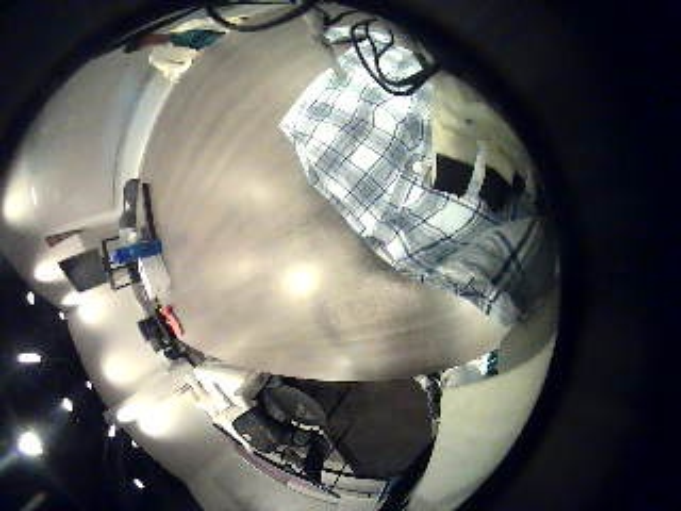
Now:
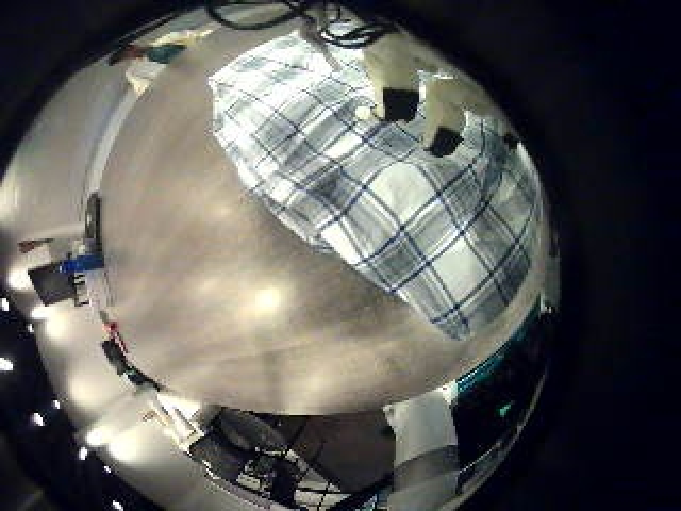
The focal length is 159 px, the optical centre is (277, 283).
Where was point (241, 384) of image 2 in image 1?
[361, 358]
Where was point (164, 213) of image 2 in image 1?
[302, 212]
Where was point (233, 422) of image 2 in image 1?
[276, 397]
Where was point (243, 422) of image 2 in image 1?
[288, 397]
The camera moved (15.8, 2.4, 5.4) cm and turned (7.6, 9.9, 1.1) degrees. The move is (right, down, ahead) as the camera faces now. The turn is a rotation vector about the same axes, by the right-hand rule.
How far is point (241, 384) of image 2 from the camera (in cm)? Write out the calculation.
Same point in image 1: (361, 358)
Lens distortion: too large to triangulate
Estimated depth ≈ 19.4 cm
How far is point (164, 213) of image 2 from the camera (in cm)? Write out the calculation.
Same point in image 1: (302, 212)
Lens distortion: too large to triangulate
Estimated depth ≈ 18.9 cm
